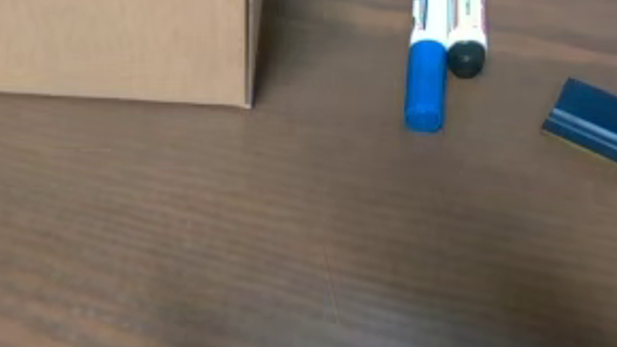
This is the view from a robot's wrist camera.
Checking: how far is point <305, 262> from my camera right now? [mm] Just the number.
242
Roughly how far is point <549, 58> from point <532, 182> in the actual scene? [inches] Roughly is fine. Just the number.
3
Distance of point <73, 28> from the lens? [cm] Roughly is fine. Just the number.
24
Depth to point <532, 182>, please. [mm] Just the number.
272
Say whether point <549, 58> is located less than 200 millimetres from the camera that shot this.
no
